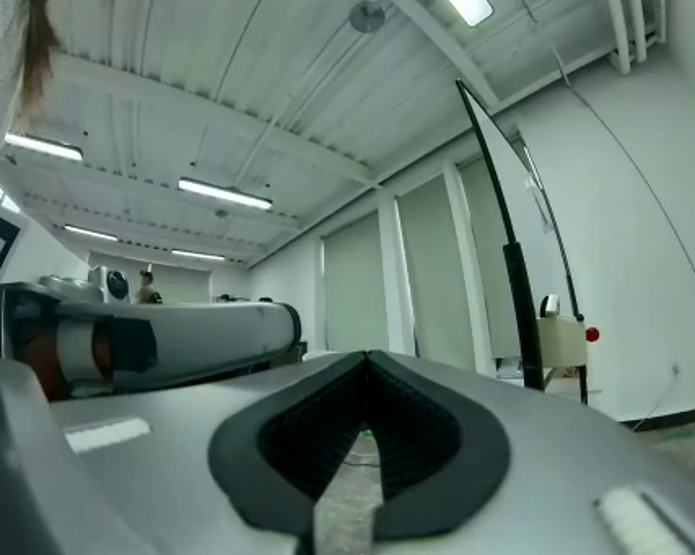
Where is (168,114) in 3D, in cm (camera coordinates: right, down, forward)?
(-168.4, -139.9, 168.4)

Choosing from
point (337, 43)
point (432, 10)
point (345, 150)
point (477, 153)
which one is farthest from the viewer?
point (345, 150)

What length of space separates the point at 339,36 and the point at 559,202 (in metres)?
1.893

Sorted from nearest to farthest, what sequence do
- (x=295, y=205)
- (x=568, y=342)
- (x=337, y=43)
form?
(x=568, y=342), (x=337, y=43), (x=295, y=205)

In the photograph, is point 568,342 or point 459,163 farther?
point 459,163

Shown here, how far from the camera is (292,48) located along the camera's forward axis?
1261 millimetres

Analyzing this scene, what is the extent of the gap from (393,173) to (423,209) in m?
0.649

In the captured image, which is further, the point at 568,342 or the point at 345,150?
the point at 345,150

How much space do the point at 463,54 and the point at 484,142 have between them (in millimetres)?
1389

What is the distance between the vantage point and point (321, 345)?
3.716 m

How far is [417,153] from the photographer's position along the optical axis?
2.228 meters

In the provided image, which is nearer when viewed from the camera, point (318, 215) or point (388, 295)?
point (388, 295)

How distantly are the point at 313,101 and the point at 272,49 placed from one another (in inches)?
22.71

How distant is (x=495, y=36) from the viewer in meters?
1.046

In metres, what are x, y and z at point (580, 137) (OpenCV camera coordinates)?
(1.735, -0.978, 1.173)

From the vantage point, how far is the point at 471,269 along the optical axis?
1.942 meters

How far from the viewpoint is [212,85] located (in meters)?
1.501

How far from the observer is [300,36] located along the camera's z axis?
1.175m

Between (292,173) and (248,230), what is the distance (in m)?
2.131

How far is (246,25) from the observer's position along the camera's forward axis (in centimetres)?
104.9

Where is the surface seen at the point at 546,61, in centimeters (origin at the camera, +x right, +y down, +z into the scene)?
(159.0, -168.2, 112.4)

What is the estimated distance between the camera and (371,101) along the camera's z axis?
178.0 cm

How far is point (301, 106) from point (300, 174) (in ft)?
3.573
